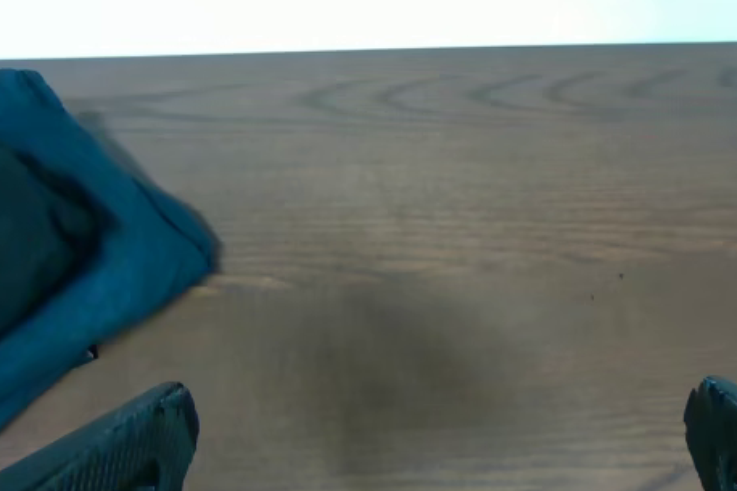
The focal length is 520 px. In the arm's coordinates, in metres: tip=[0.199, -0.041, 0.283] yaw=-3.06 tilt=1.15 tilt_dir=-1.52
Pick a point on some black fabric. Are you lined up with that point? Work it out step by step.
Black fabric: pixel (12, 219)
Going straight down, the gripper lands: below the image
Error right in the image ≈ -0.248 m
Error up in the image ≈ 0.165 m
Image right, in the arm's axes = (cos(yaw), sin(yaw)) = (cos(-3.06), sin(-3.06)) = (-0.997, -0.082)
Image up, in the arm's axes = (-sin(yaw), cos(yaw)) = (0.082, -0.997)
Move = error right × image right + error up × image up = -0.248 × (-0.997, -0.082) + 0.165 × (0.082, -0.997) = (0.261, -0.144) m
Goal = tip + move = (0.199, -0.041) + (0.261, -0.144) = (0.460, -0.185) m
Length of the move = √(0.261² + (-0.144)²) = 0.298 m
Lined up (within 0.02 m)? 0.298 ≥ 0.02, so no
